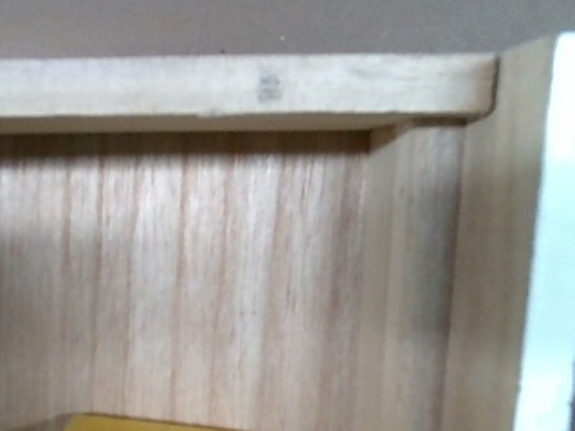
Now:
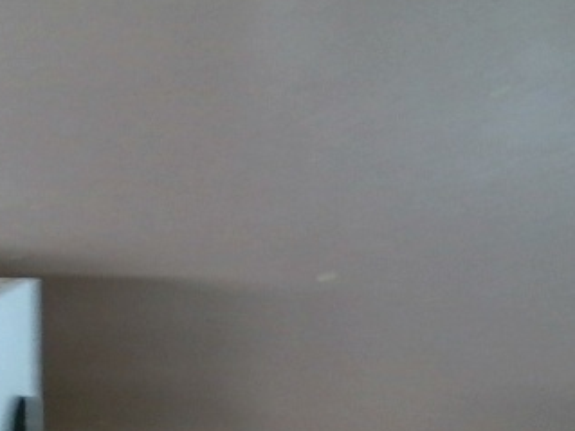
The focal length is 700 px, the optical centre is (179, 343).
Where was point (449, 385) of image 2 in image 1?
out of view
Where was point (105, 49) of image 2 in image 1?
out of view
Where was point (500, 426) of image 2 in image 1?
out of view
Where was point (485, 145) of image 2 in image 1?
out of view
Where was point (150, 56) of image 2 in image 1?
out of view
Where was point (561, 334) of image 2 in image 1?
out of view
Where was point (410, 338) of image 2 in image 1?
out of view
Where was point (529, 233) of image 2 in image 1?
out of view
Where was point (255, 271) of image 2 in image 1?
out of view
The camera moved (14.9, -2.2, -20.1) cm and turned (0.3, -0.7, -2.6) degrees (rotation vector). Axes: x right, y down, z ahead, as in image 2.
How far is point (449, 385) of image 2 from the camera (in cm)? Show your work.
Same point in image 1: out of view, so can't triangulate
Depth ≈ 46.3 cm
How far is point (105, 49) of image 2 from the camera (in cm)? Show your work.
Same point in image 1: out of view, so can't triangulate
Depth ≈ 44.4 cm
